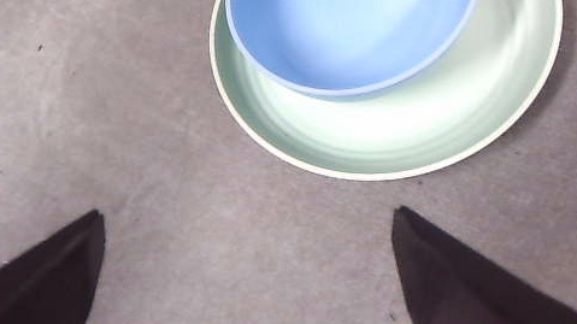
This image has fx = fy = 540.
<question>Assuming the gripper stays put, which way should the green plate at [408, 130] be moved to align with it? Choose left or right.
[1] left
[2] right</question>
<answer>[1]</answer>
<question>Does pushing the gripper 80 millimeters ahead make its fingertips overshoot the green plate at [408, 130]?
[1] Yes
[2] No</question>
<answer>[2]</answer>
